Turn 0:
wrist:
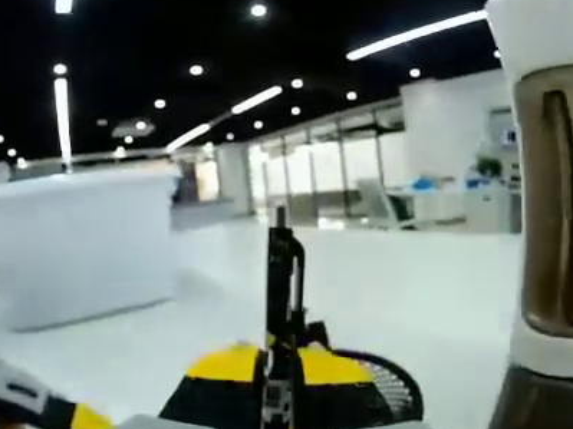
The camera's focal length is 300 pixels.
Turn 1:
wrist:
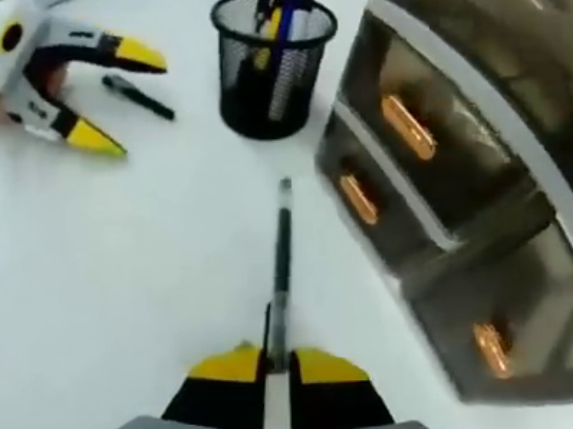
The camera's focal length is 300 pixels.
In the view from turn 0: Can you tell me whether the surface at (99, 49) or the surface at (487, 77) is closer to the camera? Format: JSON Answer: {"estimate": "surface at (99, 49)"}
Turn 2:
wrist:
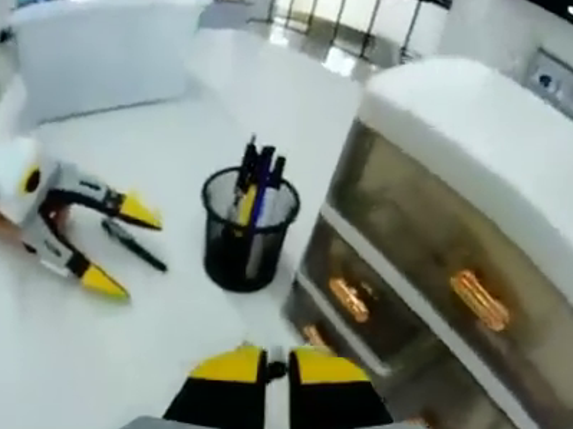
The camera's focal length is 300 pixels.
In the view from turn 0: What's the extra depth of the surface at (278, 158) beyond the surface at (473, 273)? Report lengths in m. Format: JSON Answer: {"estimate_m": 4.91}
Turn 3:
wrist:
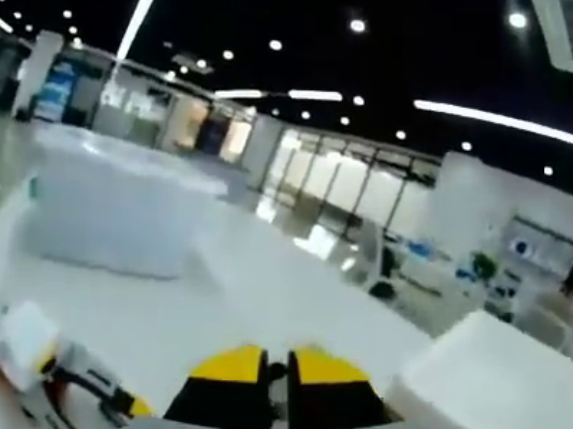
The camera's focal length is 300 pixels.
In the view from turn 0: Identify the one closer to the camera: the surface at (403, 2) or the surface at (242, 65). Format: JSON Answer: {"estimate": "surface at (403, 2)"}
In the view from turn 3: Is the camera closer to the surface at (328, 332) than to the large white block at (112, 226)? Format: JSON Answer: {"estimate": false}
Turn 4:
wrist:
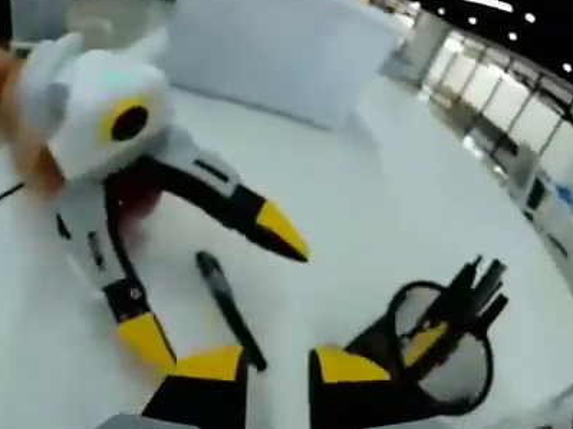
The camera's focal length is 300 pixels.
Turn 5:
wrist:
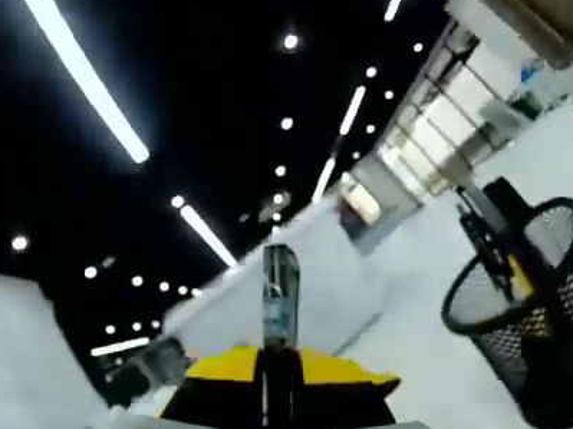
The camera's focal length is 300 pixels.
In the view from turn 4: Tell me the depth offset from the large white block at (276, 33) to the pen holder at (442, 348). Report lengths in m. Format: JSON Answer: {"estimate_m": -0.24}
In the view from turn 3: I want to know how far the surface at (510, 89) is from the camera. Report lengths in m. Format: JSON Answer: {"estimate_m": 2.17}
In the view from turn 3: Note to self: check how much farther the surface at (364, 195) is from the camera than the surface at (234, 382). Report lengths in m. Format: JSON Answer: {"estimate_m": 5.25}
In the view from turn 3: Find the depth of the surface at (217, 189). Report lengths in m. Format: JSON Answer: {"estimate_m": 0.59}
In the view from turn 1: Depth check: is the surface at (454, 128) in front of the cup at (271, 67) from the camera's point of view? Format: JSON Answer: {"estimate": true}
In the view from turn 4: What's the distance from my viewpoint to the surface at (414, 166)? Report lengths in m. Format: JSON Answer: {"estimate_m": 0.60}
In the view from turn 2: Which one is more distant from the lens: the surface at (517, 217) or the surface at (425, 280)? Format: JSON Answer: {"estimate": "surface at (425, 280)"}
